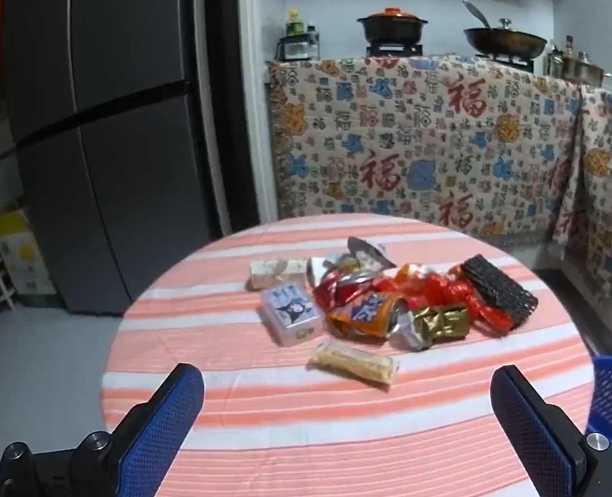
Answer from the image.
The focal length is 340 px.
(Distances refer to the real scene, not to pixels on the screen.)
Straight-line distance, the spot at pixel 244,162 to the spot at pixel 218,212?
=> Best guess: 16.0 centimetres.
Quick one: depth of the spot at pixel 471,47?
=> It's 109.3 centimetres away.
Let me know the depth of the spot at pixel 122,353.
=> Roughly 37.3 centimetres from the viewpoint.
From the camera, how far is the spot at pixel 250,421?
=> Roughly 29.3 centimetres.
